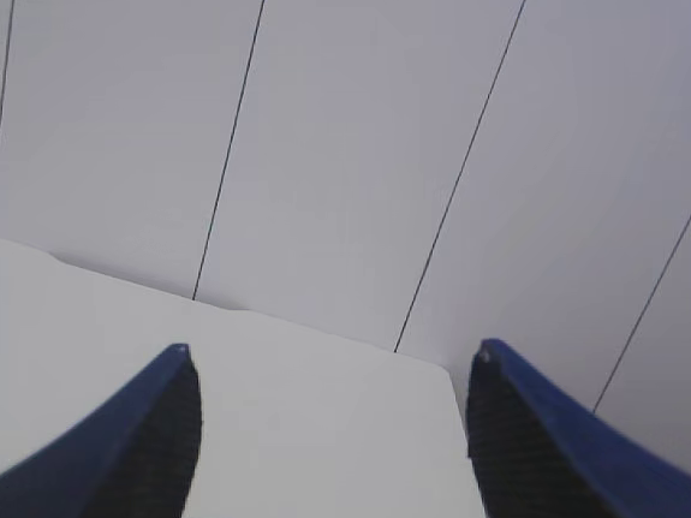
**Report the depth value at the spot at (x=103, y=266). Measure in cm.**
109.9 cm.

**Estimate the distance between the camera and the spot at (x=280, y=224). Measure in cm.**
104.7 cm.

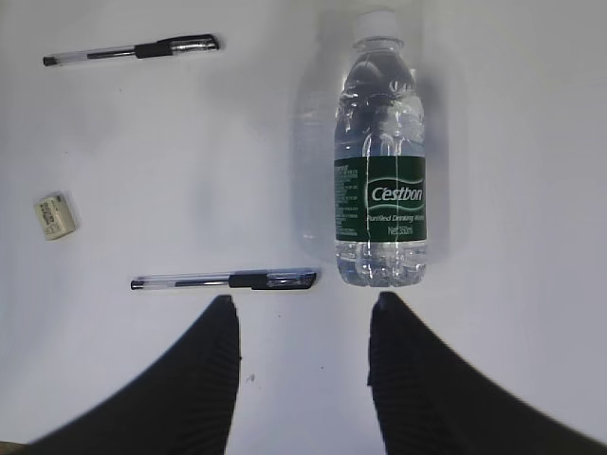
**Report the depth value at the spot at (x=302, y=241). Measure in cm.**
35.5 cm.

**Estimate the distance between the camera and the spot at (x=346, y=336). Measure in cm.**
35.1 cm.

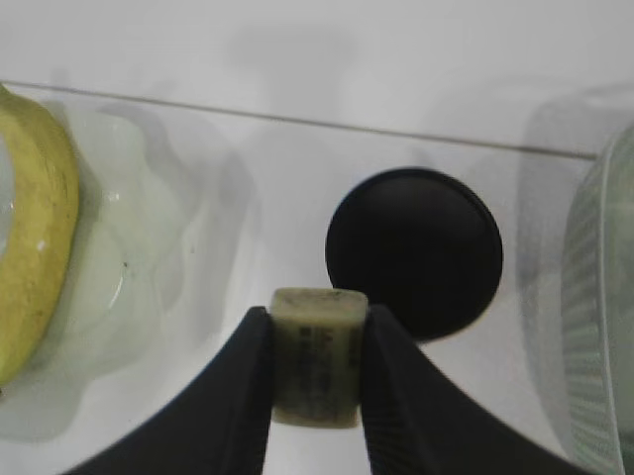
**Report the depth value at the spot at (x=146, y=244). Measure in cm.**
35.7 cm.

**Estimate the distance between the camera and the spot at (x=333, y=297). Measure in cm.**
11.2 cm.

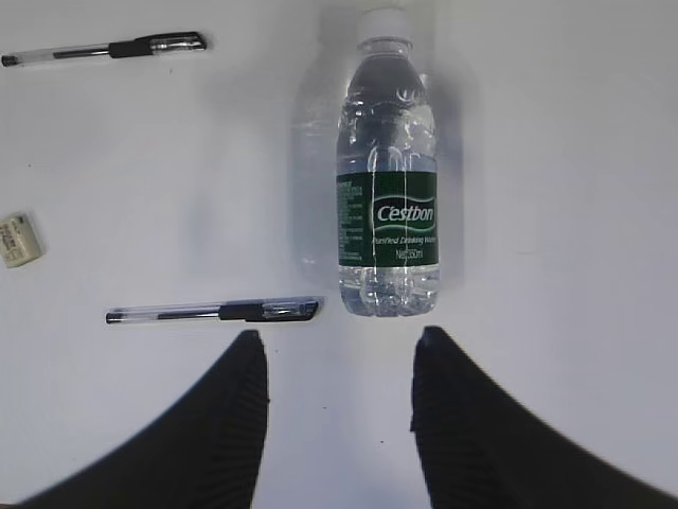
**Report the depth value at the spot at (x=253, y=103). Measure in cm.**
35.4 cm.

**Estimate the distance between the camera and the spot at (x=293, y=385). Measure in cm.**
35.8 cm.

